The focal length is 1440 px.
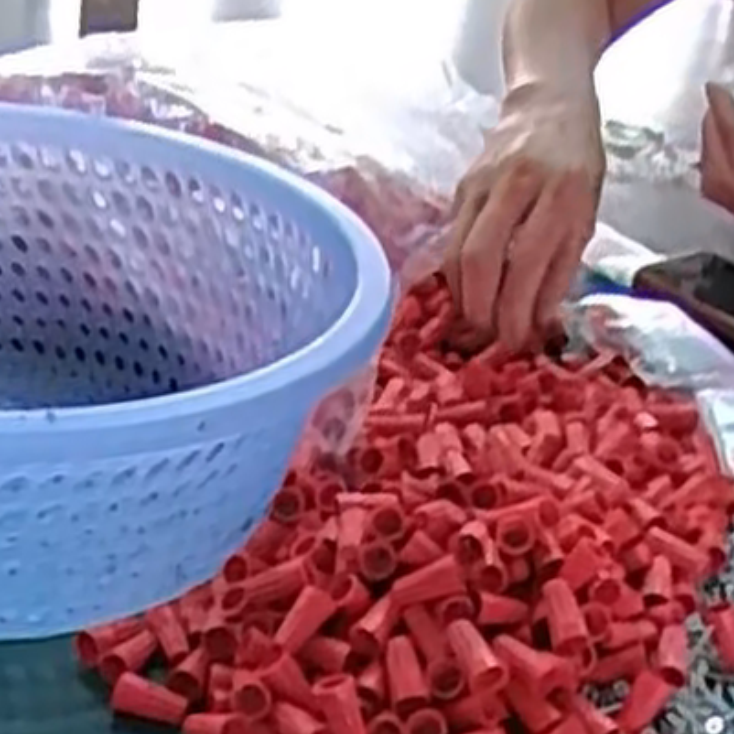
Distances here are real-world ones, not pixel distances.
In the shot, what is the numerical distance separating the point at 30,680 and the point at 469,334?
0.30m

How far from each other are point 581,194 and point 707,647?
0.919 ft

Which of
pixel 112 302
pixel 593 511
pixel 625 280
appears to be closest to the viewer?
pixel 593 511

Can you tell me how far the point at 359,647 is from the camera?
1.443 feet

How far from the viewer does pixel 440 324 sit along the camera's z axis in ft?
2.27

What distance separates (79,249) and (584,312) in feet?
0.85

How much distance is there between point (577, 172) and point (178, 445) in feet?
1.12

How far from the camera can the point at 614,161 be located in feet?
3.44

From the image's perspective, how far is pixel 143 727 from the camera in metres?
0.43

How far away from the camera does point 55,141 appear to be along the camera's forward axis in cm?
63.3

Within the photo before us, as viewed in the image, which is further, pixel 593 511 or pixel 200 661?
pixel 593 511

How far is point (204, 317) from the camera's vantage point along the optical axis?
618 millimetres

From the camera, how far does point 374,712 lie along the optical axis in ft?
1.38

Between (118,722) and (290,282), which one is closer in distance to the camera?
(118,722)

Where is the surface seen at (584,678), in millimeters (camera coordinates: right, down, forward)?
(68, 97, 443)

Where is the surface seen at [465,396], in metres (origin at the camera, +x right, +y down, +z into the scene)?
(0.043, 0.013, 0.627)

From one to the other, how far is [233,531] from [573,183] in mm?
292

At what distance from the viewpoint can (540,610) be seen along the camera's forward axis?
449 millimetres

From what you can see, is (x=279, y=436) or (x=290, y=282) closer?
(x=279, y=436)

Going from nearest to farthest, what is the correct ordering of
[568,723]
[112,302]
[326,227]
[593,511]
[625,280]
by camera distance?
[568,723] → [593,511] → [326,227] → [112,302] → [625,280]

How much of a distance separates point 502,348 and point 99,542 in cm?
27.7

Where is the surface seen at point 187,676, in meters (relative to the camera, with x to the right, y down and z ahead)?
(-0.056, 0.097, 0.442)

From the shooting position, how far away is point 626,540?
1.623 ft
